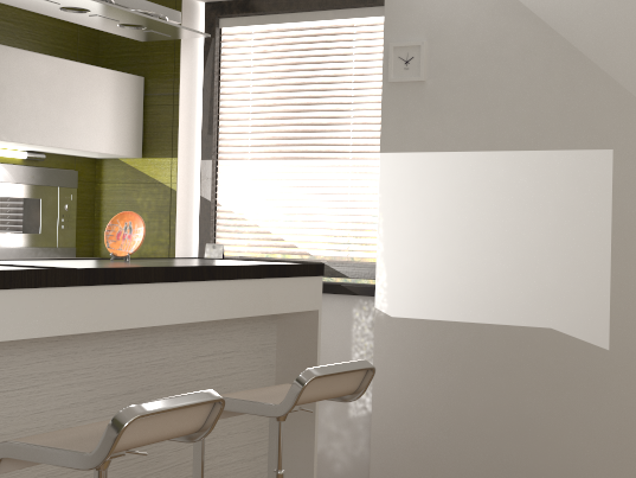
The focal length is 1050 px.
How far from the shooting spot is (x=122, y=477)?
368 centimetres

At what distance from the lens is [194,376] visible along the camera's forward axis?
13.2ft

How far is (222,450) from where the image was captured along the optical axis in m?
4.20

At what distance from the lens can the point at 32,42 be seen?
546 centimetres

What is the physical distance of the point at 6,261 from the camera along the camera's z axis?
3.68m

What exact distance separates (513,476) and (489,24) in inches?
78.4

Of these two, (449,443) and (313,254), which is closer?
(449,443)

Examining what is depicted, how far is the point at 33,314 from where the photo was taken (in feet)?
9.92

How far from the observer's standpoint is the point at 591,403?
4.37 metres

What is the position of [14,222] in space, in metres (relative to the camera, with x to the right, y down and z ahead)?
(-1.52, -0.08, 5.38)

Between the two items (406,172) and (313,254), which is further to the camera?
(313,254)

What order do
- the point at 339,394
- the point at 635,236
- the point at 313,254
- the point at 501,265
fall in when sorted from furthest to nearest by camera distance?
the point at 313,254, the point at 501,265, the point at 635,236, the point at 339,394

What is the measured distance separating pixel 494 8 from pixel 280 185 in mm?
1518

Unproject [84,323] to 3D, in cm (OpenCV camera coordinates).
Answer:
(-70, 25, 320)

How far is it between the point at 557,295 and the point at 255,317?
4.24ft

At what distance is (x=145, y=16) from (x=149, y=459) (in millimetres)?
1565

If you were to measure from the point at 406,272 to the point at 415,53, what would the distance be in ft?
3.27

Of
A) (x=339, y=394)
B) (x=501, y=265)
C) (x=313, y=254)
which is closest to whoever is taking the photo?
(x=339, y=394)

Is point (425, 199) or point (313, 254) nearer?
point (425, 199)

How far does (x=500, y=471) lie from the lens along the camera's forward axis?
4576mm

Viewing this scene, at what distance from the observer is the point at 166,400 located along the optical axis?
253 centimetres

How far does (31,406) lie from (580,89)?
256 centimetres

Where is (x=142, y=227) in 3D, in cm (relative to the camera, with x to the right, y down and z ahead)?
(-67, -4, 408)
